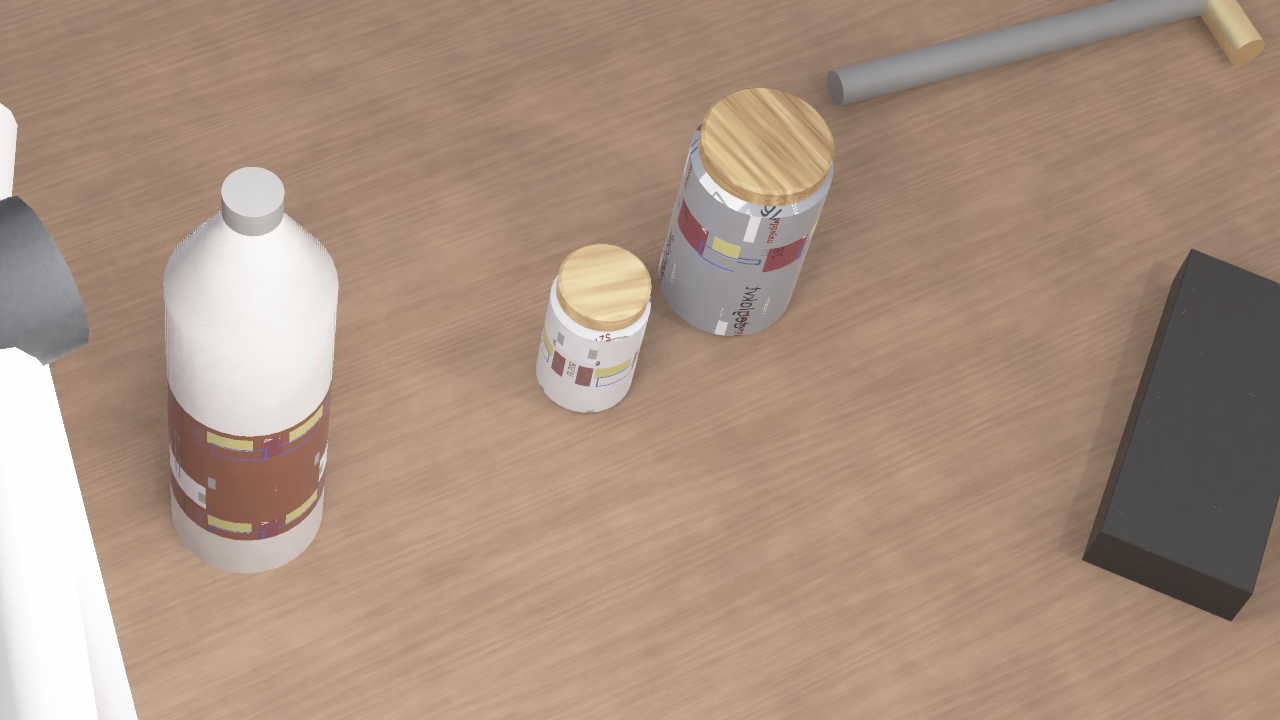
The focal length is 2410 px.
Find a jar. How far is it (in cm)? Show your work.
Position in the image: (746, 211)
Edges: (679, 189), (812, 234)
Apparent size = √((812 - 679)² + (234 - 189)²) = 140 px
Real size ≈ 8.4 cm
Distance = focal length × real size / apparent size = 2410 × 8.4 / 140 = 144.6 cm
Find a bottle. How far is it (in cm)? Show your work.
Position in the image: (249, 379)
Edges: (166, 370), (332, 370)
Apparent size = 332 - 166 = 166 px
Real size ≈ 8.5 cm
Distance = focal length × real size / apparent size = 2410 × 8.5 / 166 = 123.4 cm
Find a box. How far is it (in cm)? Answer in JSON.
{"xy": [1200, 444], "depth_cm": 149.2}
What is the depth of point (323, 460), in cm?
134.8
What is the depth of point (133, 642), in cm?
136.0
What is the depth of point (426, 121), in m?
1.590
